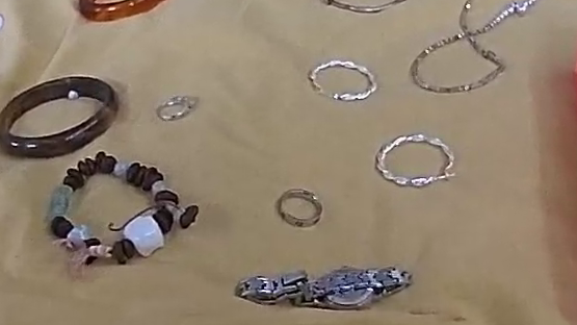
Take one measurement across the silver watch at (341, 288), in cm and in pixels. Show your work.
Actual size ≈ 6.9 cm
Opposite edges: (235, 291), (406, 287)
Apparent size = √((406 - 235)² + (291 - 287)²) = 171 px
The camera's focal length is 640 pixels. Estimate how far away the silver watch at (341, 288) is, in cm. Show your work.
Depth = focal length × actual size / apparent size = 640 × 6.9 / 171 = 25.8 cm
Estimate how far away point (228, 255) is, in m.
0.27
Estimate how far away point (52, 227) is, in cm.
28.5
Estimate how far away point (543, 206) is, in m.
0.29
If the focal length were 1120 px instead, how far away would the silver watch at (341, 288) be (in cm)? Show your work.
Depth = focal length × actual size / apparent size = 1120 × 6.9 / 171 = 45.2 cm
